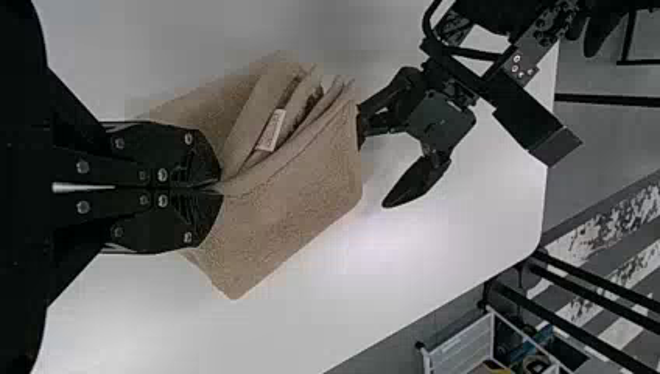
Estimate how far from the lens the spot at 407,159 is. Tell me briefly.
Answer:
Looks like 47.3 cm.
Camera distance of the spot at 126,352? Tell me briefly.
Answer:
About 35.9 cm from the camera.
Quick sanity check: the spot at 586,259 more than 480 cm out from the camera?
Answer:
nope
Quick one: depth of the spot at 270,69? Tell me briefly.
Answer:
Its depth is about 32.5 cm.
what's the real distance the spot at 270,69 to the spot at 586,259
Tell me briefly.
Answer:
roughly 324.6 cm
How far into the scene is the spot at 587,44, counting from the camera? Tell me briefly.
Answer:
Approximately 141.4 cm.
